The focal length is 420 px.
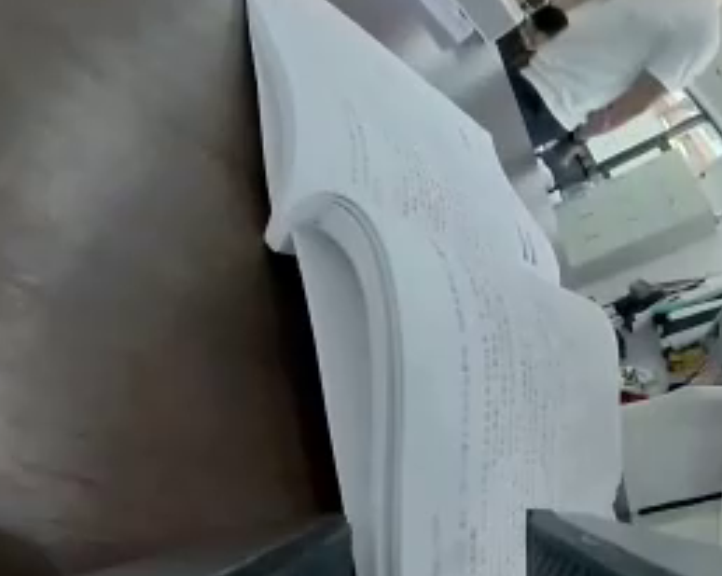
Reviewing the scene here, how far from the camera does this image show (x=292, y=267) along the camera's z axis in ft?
0.436

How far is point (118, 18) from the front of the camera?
0.118 meters

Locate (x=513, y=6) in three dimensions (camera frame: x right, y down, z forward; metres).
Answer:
(0.251, -0.504, 0.644)

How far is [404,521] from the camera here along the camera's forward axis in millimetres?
95

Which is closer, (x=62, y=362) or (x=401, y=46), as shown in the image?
(x=62, y=362)

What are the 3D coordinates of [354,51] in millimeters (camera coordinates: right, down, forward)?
(-7, -136, 230)

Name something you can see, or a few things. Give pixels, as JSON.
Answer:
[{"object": "open book", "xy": [429, 336]}]

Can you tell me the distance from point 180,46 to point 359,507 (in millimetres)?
155

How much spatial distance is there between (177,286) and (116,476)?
0.046 m

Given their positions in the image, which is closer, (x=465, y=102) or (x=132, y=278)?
(x=132, y=278)

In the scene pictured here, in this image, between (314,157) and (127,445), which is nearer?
(127,445)

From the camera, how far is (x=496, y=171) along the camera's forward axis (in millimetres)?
340

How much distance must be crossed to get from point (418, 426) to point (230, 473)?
47mm

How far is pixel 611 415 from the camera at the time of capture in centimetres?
27.0

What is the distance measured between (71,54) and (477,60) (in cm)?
56.8

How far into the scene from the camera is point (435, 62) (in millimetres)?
367

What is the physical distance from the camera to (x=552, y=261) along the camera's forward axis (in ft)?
1.025

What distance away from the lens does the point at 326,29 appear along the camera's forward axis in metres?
0.214
